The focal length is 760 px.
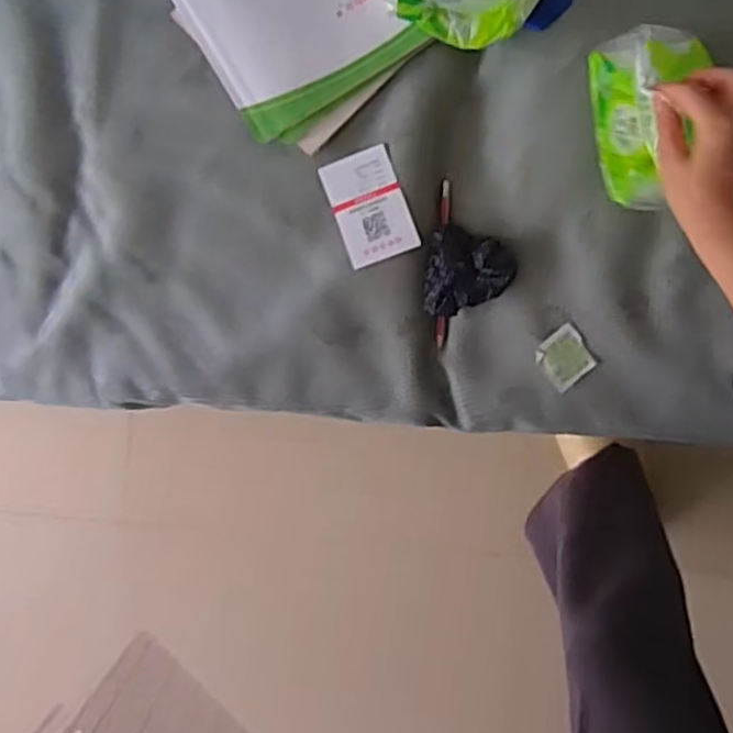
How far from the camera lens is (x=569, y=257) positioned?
2.225 feet

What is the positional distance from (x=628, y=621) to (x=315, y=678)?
1014mm

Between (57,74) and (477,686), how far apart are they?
1.201 metres

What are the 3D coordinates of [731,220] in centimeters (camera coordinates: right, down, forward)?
(24.0, -9.5, 45.8)

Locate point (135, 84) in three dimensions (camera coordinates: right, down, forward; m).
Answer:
(-0.214, -0.272, 0.722)

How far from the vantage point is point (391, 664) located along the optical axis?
1579mm

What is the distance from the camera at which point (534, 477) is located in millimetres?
1469

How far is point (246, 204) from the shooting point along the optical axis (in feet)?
2.422

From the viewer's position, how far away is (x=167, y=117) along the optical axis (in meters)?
0.725

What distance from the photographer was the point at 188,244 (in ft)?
2.504

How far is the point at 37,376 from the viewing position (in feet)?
2.831

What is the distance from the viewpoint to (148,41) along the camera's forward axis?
70.4 cm

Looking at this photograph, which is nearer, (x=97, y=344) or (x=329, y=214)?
(x=329, y=214)

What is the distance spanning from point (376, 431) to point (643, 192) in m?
1.073

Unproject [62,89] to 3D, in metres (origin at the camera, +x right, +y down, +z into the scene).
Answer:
(-0.284, -0.271, 0.741)

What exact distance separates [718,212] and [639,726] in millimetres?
396

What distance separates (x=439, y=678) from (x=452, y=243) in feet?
3.408

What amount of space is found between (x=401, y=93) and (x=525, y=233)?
175 millimetres

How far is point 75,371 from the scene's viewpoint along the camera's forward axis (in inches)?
33.53
